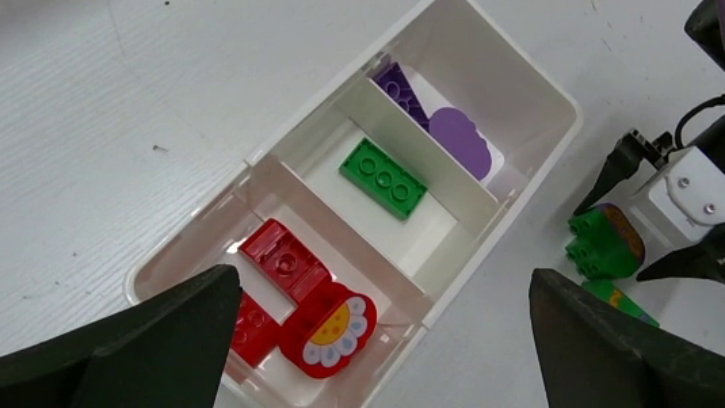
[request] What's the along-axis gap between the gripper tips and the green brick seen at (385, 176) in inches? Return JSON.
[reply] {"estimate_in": 8.0}
